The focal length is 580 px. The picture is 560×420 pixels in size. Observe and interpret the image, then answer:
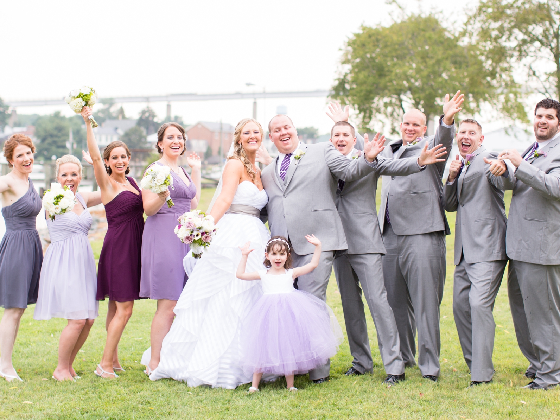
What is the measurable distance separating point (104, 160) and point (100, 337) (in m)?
2.86

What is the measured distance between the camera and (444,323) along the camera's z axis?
325 inches

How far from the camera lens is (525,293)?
5139 mm

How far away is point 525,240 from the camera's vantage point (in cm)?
505

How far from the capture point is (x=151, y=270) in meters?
5.76

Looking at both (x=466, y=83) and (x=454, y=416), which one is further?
(x=466, y=83)

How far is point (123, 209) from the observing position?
19.2 feet

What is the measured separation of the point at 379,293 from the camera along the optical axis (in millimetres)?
5396

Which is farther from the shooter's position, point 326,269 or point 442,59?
point 442,59

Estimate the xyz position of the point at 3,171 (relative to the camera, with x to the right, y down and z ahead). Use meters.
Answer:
(-34.79, -4.90, 71.99)

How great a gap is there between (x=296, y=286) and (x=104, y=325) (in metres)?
4.19

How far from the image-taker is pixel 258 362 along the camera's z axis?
5.01 m

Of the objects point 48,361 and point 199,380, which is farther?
point 48,361

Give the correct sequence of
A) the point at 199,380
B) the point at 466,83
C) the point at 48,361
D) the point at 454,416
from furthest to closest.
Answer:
the point at 466,83
the point at 48,361
the point at 199,380
the point at 454,416

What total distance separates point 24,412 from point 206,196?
114 ft

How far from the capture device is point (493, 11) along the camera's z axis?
2505cm

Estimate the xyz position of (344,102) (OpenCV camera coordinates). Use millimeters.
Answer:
(3624, -6059, 32334)

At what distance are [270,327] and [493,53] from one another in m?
24.1

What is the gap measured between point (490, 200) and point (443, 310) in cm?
421

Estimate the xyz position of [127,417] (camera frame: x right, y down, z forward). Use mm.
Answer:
(-1202, 1634, 4541)

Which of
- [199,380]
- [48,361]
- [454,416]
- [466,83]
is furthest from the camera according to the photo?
[466,83]

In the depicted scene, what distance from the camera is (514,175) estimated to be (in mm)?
4852

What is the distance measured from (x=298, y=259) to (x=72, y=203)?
218cm
